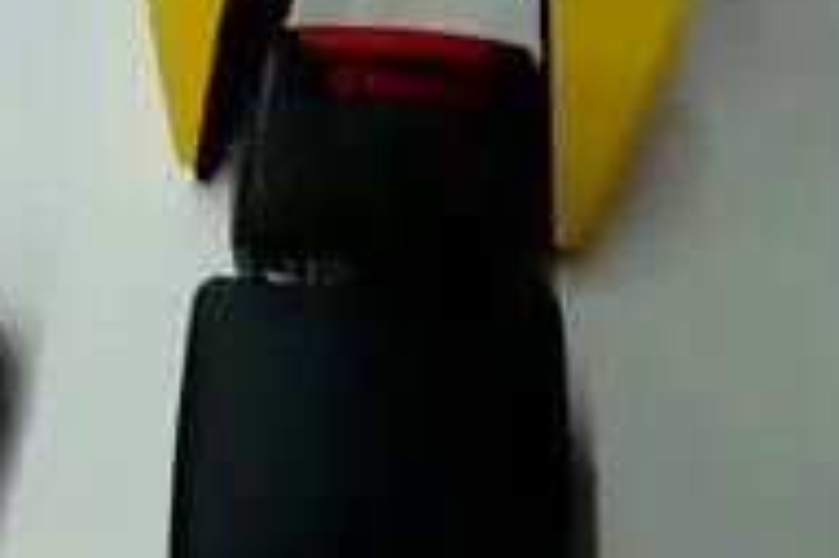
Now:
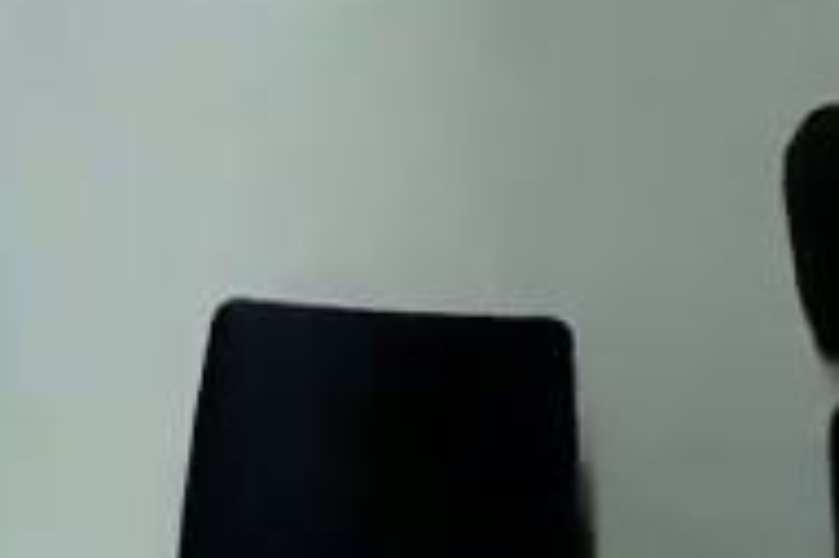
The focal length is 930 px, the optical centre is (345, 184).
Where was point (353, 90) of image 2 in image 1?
out of view
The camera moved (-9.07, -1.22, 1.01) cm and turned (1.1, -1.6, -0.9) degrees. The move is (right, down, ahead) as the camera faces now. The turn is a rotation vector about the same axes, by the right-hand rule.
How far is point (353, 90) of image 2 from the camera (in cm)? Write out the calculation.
In image 1: out of view, so can't triangulate
Depth by eye ≈ 18.5 cm
